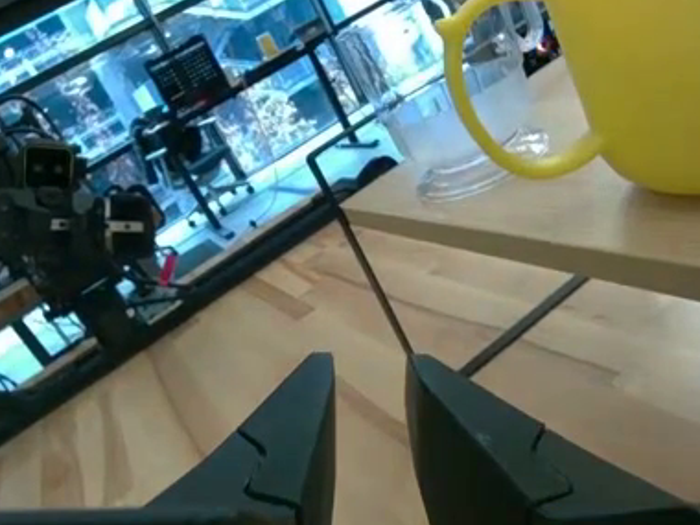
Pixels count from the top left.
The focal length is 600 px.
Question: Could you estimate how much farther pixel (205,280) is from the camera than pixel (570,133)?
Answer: Something like 0.536 metres.

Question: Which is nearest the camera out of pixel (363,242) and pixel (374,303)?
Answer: pixel (374,303)

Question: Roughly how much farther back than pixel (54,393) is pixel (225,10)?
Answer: Close to 3.476 metres.

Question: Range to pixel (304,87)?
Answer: 4.496 metres from the camera.

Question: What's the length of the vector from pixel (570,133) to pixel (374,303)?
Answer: Just about 0.315 metres.

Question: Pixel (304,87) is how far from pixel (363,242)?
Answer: ~4.019 metres

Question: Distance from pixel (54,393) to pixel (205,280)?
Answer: Best guess: 0.231 metres.

